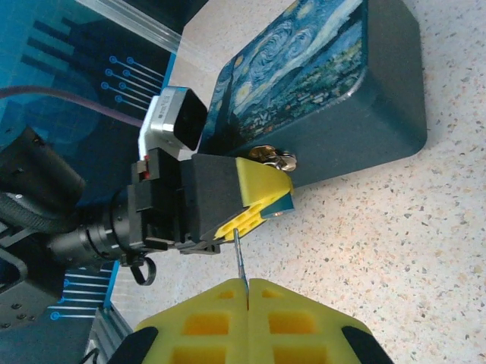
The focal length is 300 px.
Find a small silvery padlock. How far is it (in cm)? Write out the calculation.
Pixel: (276, 158)
Endpoints: (252, 149), (296, 165)
Size in the image = √((296 − 252)² + (165 − 149)²) = 47 px
Actual size ≈ 3.4 cm
Distance from the camera = focal length × actual size / size in the image = 300 × 3.4 / 47 = 21.7 cm
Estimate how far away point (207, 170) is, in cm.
20.3
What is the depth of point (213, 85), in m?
0.516
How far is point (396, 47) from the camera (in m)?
0.181
